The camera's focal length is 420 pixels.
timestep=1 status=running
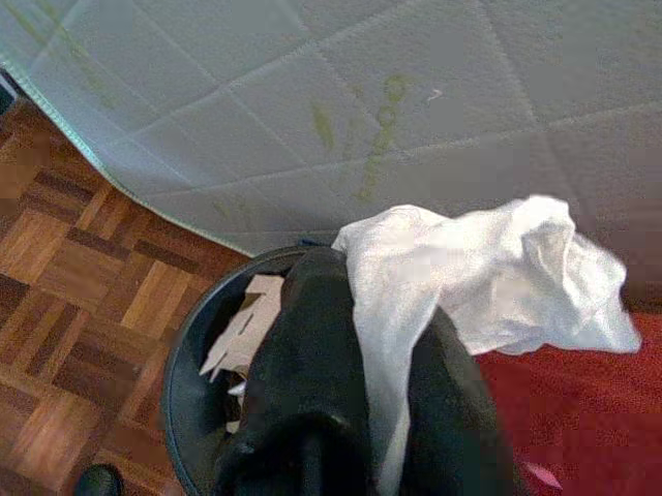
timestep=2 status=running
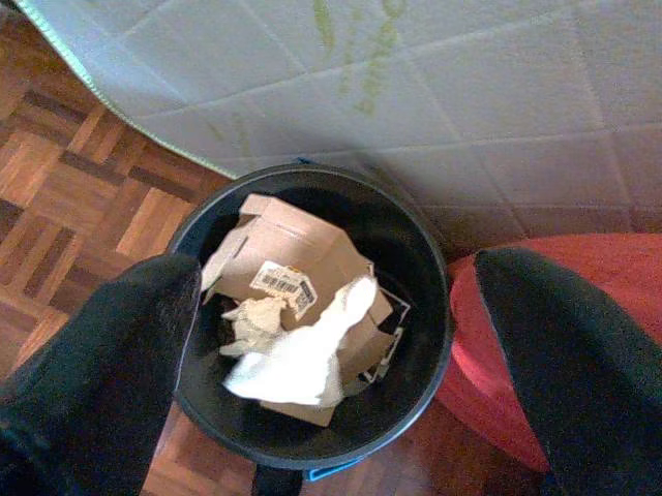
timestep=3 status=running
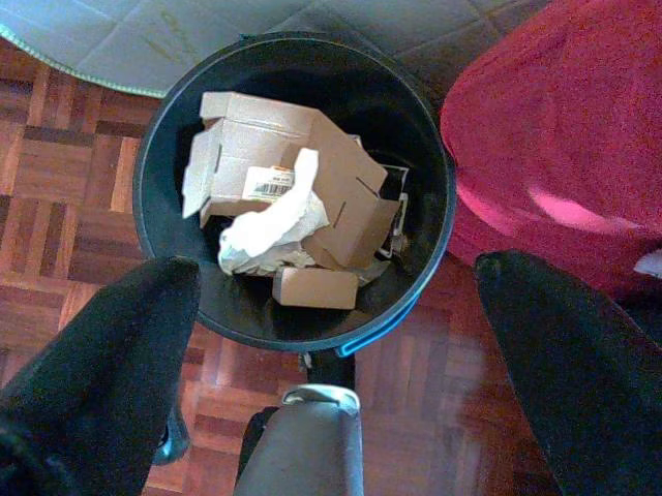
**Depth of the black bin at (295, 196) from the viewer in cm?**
43.5

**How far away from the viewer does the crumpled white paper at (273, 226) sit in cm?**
42.4

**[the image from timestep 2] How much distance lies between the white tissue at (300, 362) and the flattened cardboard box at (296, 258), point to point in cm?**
14.0

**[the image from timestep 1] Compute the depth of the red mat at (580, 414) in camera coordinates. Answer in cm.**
20.9

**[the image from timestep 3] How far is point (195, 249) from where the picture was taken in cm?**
44.2

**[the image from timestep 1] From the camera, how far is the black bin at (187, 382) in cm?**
44.2

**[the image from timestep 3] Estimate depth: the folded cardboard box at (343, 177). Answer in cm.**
43.2

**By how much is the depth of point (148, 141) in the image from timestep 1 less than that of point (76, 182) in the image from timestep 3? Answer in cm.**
23.9

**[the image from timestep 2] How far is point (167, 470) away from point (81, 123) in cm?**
57.8

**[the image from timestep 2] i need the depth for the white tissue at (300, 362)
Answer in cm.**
38.3

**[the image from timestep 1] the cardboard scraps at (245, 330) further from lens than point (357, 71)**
yes

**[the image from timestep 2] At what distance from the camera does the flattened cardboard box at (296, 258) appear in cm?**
48.9

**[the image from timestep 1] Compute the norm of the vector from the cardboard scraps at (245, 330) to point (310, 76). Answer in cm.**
29.7

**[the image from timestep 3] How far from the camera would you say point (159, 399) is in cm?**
8.1

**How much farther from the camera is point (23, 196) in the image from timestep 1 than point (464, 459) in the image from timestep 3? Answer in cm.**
15.9

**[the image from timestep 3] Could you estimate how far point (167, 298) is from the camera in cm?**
8.0

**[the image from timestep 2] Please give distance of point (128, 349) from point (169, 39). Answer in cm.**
38.5

